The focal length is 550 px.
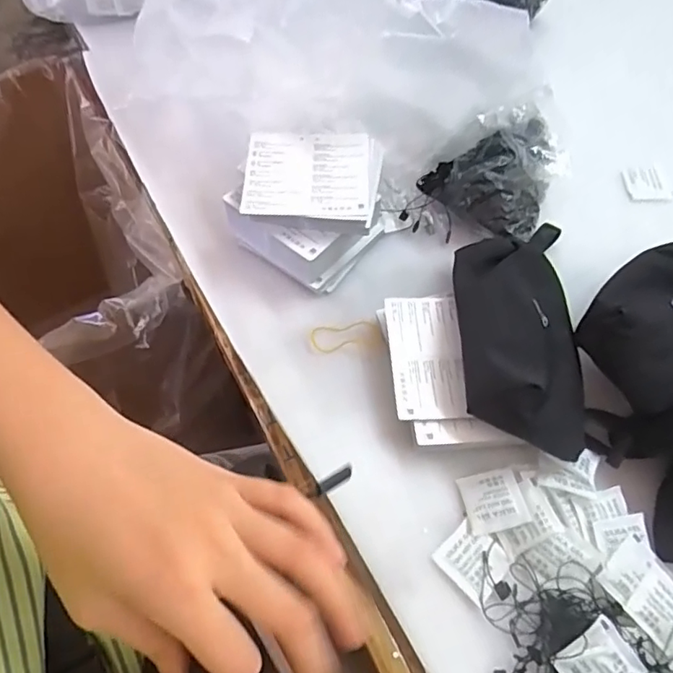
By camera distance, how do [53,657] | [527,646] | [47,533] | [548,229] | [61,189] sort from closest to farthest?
[47,533]
[53,657]
[527,646]
[548,229]
[61,189]

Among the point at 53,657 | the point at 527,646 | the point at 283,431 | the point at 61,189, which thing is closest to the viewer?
the point at 53,657

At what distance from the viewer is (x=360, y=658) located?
441mm

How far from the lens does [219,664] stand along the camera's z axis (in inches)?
8.19

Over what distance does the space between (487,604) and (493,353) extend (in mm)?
160

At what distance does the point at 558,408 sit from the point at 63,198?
0.892 m

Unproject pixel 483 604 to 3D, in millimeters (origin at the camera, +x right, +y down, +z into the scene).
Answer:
(94, 171, 352)

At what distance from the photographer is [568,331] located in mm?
409

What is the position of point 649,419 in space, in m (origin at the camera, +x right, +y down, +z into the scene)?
(0.217, 0.057, 0.383)

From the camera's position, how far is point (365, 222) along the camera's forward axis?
42.9cm

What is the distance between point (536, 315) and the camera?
397 millimetres

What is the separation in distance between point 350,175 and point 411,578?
30.3cm

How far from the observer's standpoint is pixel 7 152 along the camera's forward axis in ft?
2.957

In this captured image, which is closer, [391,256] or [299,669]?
[299,669]

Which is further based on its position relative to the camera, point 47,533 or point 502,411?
point 502,411

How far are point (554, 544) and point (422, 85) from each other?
37.5 cm

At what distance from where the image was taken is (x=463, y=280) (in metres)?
0.434

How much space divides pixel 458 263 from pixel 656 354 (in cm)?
15.6

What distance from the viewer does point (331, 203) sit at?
43.6cm

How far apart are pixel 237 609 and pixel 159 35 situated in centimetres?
51.1

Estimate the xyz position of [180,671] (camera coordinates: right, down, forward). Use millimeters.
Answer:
(-65, 140, 232)

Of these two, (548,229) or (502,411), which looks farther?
(548,229)

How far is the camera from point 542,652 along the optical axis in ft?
1.110
